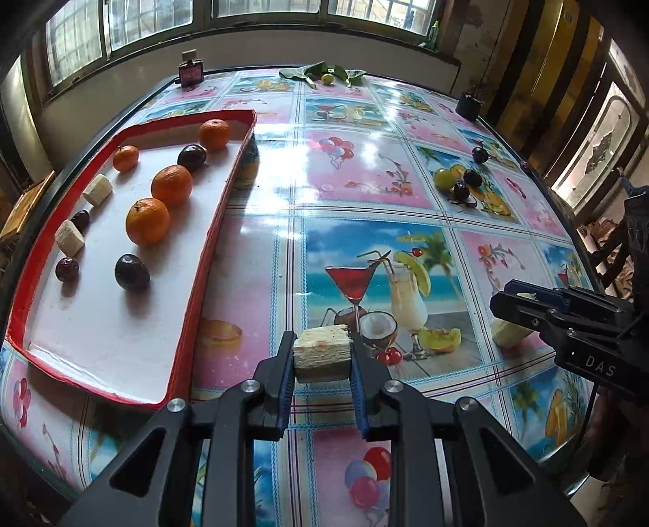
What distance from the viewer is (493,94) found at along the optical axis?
0.92 metres

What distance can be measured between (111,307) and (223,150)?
19.3 centimetres

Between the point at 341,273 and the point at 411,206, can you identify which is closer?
the point at 341,273

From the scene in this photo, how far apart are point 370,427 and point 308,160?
0.24 meters

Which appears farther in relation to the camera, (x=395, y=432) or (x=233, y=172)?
(x=233, y=172)

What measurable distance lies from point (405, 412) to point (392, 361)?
0.08 metres

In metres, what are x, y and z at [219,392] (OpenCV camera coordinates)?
(-0.058, 0.067, 0.121)

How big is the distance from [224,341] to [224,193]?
0.10m

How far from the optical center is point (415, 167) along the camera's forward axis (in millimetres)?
261

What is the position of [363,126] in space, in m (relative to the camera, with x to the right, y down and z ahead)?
(0.057, -0.203, 0.299)

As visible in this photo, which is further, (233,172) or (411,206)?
(411,206)

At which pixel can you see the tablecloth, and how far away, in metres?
(365, 170), 0.241 metres

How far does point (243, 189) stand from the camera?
0.677ft

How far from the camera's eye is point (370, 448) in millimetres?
112

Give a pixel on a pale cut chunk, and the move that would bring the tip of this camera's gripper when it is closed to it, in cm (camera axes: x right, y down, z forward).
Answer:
(322,356), offset (0.0, 0.1, -2.8)

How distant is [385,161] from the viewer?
0.26 m

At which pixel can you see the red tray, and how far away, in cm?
[194, 292], 12.1 cm

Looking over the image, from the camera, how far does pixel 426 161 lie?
0.900ft

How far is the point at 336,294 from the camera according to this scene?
16.4 cm

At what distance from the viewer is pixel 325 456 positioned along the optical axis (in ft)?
0.35
